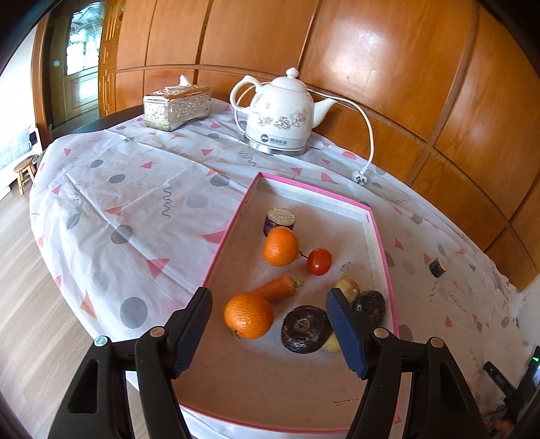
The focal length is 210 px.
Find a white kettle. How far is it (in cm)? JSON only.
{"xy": [284, 114], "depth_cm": 36.5}
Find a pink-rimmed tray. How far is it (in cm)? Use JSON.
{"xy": [250, 383], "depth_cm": 13.6}
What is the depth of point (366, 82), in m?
0.361
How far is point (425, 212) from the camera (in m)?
0.416
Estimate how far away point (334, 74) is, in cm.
38.5
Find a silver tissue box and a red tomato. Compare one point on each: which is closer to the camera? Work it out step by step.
Silver tissue box: pixel (171, 107), depth ≈ 39.5 cm
Red tomato: pixel (319, 259), depth ≈ 21.1 cm
Compare the depths: 21.1 < 39.5
Closer: red tomato
